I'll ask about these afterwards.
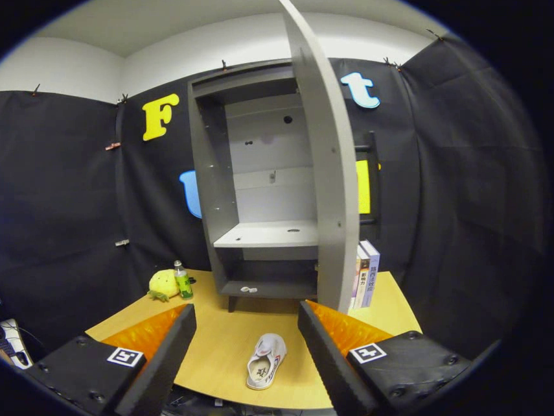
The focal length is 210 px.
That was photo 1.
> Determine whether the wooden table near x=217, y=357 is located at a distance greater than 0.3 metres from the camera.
Yes
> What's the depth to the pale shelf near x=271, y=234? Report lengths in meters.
Depth: 0.667 metres.
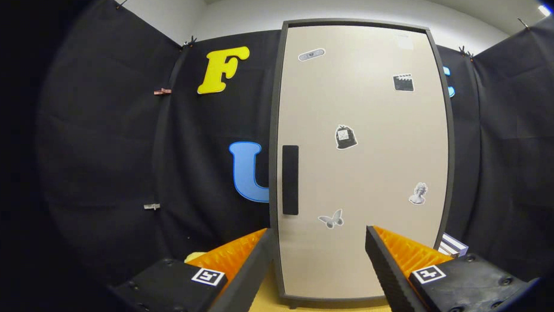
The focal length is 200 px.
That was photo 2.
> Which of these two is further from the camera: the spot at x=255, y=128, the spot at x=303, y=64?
The spot at x=255, y=128 is farther.
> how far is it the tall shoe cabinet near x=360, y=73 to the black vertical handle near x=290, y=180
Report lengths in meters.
0.282 metres
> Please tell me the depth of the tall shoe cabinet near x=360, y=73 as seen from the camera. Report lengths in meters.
It's roughly 0.334 metres from the lens.
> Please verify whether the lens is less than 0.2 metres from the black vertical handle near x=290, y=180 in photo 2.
No
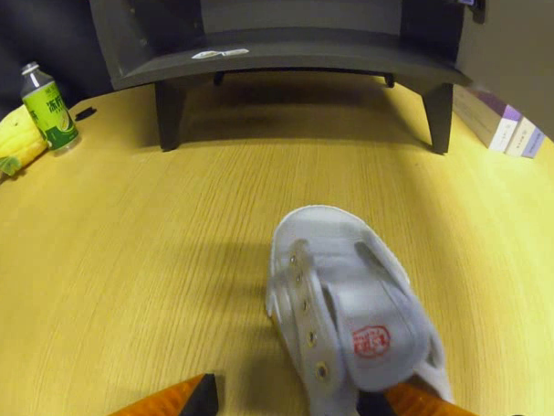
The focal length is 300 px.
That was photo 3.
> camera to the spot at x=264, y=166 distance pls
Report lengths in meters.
The depth is 0.301 metres.
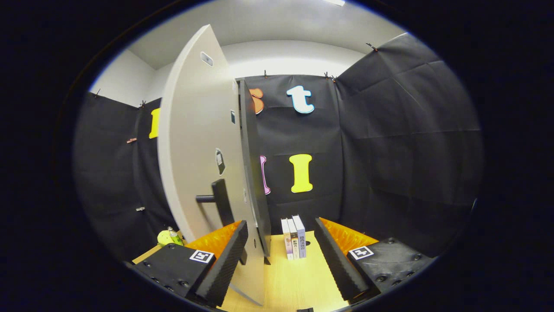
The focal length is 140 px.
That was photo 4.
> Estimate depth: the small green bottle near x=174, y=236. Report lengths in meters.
It's 0.523 metres away.
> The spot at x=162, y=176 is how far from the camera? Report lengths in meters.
Somewhere near 0.092 metres.
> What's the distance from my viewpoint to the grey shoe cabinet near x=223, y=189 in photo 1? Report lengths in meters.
0.725 metres.
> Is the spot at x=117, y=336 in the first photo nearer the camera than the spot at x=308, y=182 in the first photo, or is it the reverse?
Looks like the spot at x=117, y=336 in the first photo.
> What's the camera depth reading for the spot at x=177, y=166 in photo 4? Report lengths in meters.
0.105 metres.
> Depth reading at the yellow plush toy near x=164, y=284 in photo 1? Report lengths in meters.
About 0.734 metres from the camera.
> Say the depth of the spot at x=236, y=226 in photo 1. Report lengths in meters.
0.816 metres or so.
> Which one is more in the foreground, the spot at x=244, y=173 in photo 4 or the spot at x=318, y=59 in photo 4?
The spot at x=244, y=173 in photo 4 is closest.
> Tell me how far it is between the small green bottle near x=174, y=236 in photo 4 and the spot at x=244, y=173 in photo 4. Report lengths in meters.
Straight line: 0.676 metres.
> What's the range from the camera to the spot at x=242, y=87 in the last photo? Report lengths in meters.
The depth is 0.418 metres.
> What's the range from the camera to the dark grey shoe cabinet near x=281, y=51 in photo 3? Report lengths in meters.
0.248 metres from the camera.
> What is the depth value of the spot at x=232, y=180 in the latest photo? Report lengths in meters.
Maybe 0.283 metres.
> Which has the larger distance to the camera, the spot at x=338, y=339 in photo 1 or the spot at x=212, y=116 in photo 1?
That would be the spot at x=212, y=116 in photo 1.
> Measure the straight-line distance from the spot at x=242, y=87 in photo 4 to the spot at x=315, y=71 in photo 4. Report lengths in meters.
0.900 metres
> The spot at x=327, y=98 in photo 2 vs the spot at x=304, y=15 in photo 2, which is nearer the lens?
The closer one is the spot at x=327, y=98 in photo 2.
